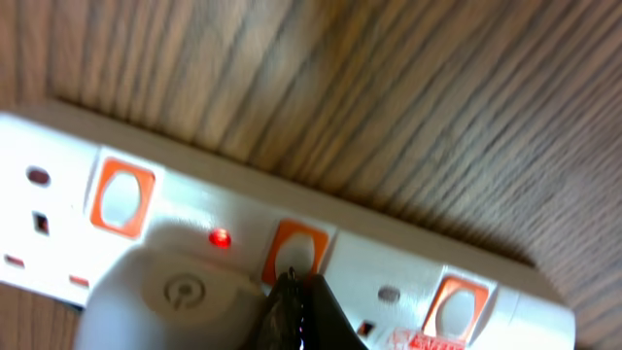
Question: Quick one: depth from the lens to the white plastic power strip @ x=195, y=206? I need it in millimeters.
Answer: 92 millimetres

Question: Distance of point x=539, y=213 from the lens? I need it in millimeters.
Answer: 107 millimetres

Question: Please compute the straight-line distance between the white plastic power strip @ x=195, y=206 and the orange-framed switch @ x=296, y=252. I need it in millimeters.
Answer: 33 millimetres

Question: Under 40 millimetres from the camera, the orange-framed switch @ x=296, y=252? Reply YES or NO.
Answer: NO

